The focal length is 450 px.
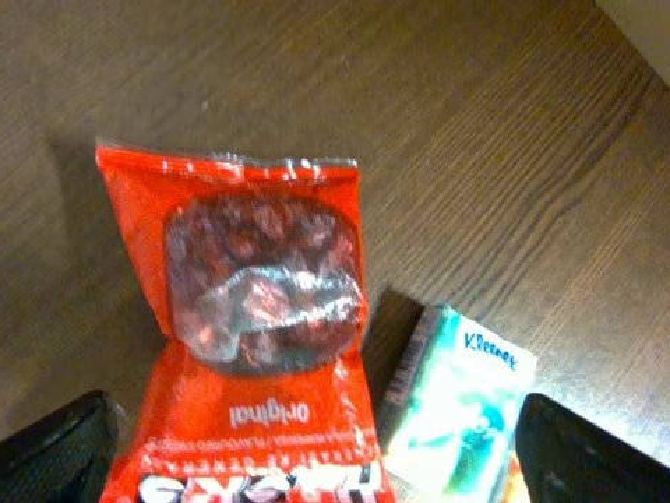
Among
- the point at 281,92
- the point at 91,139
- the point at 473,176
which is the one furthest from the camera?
the point at 473,176

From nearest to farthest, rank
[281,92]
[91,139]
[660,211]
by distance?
[91,139]
[281,92]
[660,211]

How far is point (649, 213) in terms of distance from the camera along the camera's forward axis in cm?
27.5

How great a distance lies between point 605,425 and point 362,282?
16.3 centimetres

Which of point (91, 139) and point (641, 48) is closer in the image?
point (91, 139)

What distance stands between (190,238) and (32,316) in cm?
8.0

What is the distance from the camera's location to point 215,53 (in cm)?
21.6

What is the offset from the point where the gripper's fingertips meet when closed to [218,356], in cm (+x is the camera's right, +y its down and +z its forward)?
(-3.7, 0.3, 6.5)

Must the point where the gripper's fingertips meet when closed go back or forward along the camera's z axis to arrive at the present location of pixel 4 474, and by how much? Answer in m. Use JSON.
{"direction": "back", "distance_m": 0.034}

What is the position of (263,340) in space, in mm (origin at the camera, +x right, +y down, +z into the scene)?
(-27, 33, 166)

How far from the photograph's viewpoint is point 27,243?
18.1 centimetres

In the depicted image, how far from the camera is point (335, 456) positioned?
166 millimetres

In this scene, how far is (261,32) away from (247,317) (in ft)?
0.481

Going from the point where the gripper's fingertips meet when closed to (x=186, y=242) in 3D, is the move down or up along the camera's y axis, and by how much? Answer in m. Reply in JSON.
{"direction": "up", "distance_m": 0.038}

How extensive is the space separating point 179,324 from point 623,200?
0.257 metres

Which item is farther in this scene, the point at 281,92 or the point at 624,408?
the point at 624,408

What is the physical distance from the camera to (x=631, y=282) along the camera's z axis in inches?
10.37

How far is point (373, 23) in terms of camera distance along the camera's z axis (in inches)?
9.49

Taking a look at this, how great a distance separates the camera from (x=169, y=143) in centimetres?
20.3

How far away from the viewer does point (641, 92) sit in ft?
0.944

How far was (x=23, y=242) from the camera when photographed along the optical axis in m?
0.181

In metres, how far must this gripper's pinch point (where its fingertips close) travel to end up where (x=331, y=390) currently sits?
0.082

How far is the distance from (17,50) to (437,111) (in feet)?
0.662

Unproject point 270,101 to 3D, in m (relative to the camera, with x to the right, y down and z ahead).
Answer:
(-0.032, -0.073, 0.220)

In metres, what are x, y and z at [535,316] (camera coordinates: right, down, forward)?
(0.105, 0.034, 0.242)

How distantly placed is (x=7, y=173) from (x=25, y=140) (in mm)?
16

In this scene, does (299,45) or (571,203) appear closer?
(299,45)
